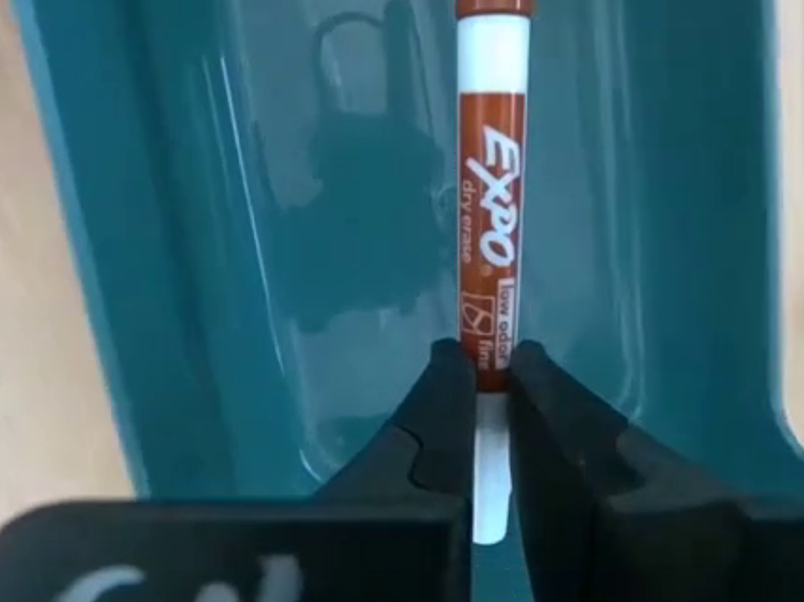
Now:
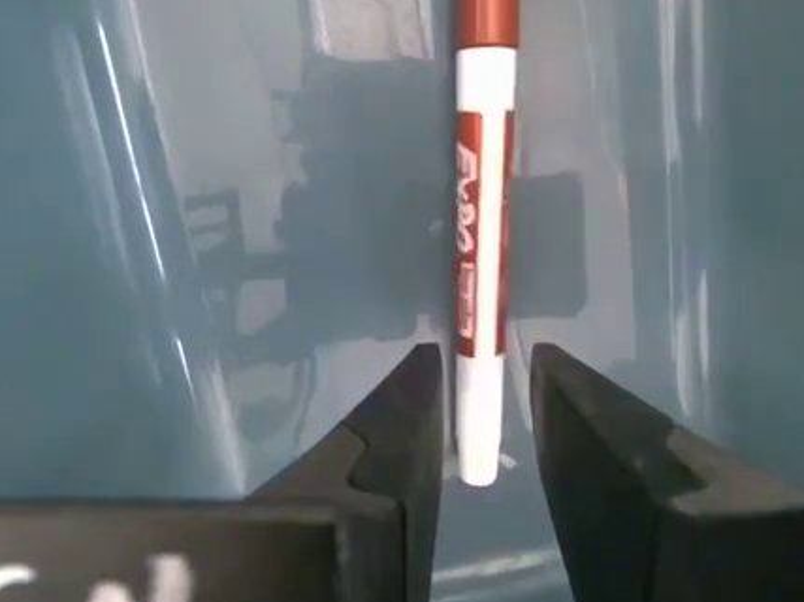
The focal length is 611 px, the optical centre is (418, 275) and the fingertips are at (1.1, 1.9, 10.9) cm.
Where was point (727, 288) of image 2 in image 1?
[655, 276]
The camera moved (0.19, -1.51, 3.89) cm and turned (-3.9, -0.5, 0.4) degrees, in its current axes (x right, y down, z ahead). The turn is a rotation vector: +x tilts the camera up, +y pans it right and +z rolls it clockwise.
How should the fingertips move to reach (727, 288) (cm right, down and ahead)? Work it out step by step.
In image 1: (655, 276)
Lens distortion: small
Corrected for the turn = (655, 276) rotated by (3.9, 0.5, -0.4) degrees = (662, 233)
Disparity in x = 662 - 727 = -65 px
Pixels from centre = 662 - 418 = 244 px
Depth = (focal length * move right - pixels from centre * move ahead) / disparity = (611 * 0.19 - 244 * 3.89) / (-65) = (116.09 - 949.16) / (-65) = -833.07 / (-65) = 12.8 cm
Right of the camera = (x - centre x) * depth / focal length = (727 - 418) * 12.8 / 611 = 6.5 cm
Down from the camera = (y - centre y) * depth / focal length = (288 - 275) * 12.8 / 611 = 0.3 cm
From the fingertips = (right, down, depth) - fingertips = (6.5, 0.3, 12.8) - (1.1, 1.9, 10.9) = (5.4, -1.6, 1.9) cm
Between the fingers? no
